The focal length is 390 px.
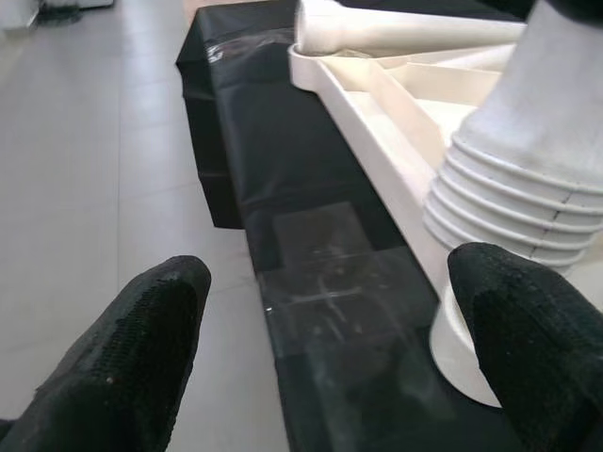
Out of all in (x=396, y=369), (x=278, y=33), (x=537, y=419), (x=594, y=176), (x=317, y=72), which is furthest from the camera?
(x=278, y=33)

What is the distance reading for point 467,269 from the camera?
0.292ft

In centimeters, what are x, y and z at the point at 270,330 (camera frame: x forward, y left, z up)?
(19.7, 1.7, -5.5)

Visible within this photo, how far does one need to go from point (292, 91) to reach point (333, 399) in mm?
272

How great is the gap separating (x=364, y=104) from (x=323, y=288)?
189mm

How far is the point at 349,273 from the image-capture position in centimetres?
21.9

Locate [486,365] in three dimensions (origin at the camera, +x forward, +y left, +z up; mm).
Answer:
(82, -40, -31)

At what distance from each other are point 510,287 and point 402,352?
11.5cm

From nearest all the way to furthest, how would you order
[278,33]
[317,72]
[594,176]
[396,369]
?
[594,176]
[396,369]
[317,72]
[278,33]

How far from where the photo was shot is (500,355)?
2.98 inches

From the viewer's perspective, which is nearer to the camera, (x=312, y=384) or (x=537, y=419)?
(x=537, y=419)

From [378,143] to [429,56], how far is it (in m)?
0.14

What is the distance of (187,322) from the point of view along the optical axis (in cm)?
8.3

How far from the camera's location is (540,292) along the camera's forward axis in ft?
0.23

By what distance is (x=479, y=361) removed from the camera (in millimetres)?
85

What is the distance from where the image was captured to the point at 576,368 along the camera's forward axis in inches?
2.28

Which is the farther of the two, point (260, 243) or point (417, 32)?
point (417, 32)

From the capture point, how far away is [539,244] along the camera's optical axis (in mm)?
125

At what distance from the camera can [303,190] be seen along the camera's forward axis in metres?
0.27

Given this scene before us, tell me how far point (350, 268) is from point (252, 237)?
0.217 ft

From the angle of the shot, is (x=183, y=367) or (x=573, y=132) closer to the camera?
(x=183, y=367)

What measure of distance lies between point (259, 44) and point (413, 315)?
14.55 inches

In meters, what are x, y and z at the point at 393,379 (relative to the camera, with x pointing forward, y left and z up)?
(0.170, -0.040, -0.069)
